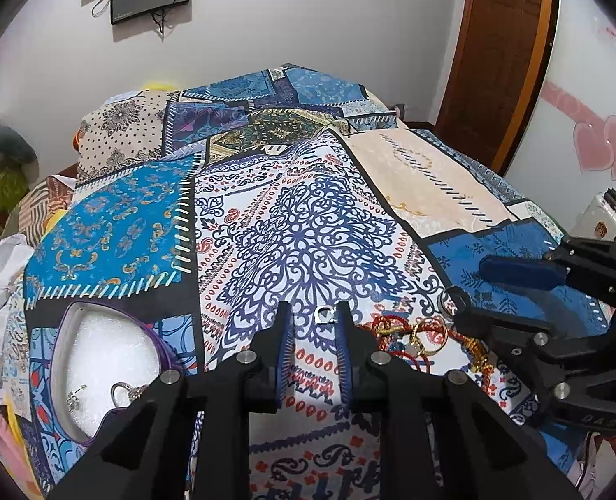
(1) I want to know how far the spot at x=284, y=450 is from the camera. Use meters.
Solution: roughly 0.081 meters
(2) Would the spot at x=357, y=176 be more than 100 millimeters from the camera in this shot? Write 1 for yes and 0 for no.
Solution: 1
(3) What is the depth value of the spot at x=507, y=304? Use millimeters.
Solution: roughly 114 millimeters
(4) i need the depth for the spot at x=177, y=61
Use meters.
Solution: roughly 0.889 meters
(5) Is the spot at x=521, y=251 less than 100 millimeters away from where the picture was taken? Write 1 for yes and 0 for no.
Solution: 0
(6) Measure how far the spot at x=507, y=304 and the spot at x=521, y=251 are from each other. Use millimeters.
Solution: roughly 86 millimeters
